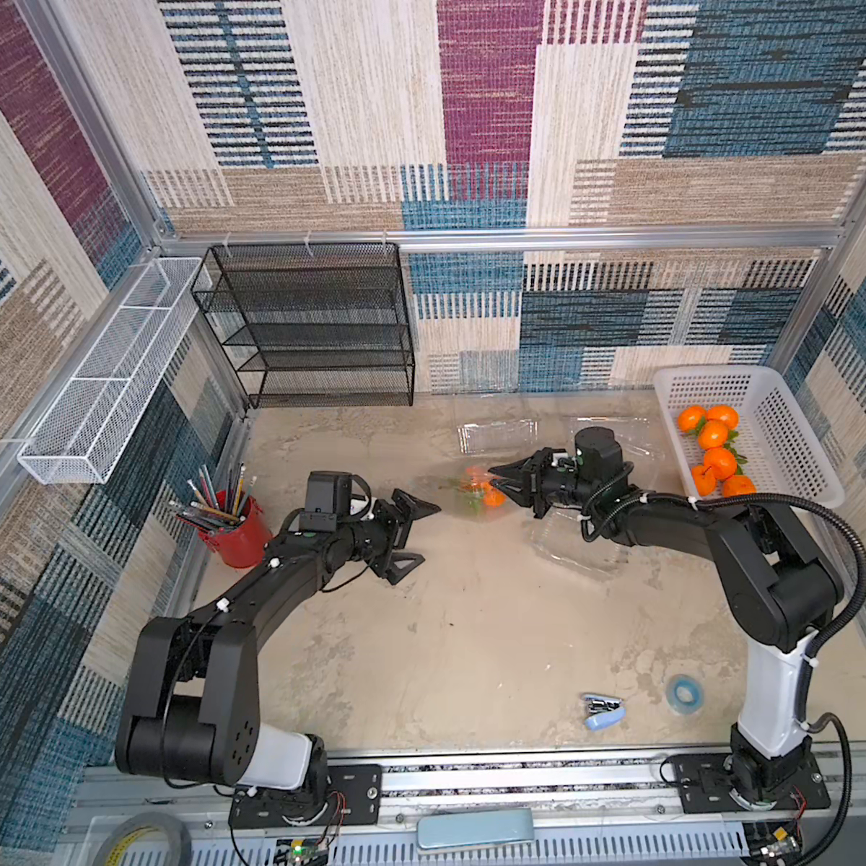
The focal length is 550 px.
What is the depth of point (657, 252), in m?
1.012
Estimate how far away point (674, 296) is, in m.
1.090
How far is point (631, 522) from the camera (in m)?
0.722
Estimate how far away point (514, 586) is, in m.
0.943
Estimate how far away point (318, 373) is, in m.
1.218
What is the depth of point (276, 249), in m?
0.942
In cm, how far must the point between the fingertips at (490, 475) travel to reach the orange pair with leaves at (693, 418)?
46.8
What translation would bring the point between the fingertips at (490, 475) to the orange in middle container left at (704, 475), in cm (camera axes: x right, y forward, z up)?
40.3, 10.9, -0.4
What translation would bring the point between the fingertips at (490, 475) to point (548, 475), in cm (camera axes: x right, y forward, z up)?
9.0, -6.6, 0.3
